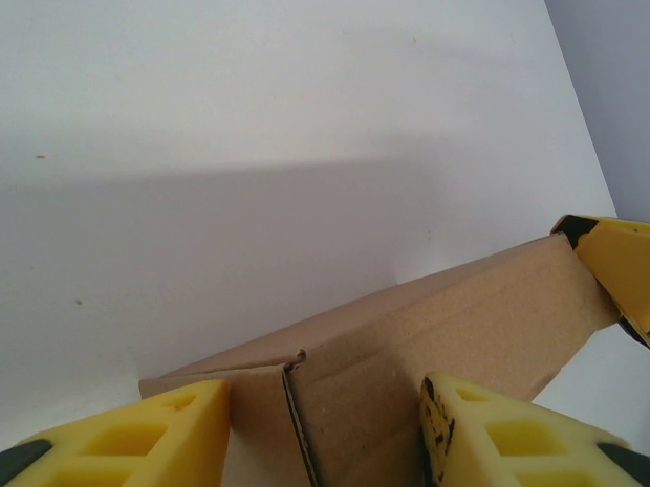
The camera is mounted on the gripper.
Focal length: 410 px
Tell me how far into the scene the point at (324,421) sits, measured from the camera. 3.1 in
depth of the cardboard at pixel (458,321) 4.5 in
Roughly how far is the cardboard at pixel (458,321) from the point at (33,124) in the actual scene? 6.2 in
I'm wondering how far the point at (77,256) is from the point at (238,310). 2.6 in
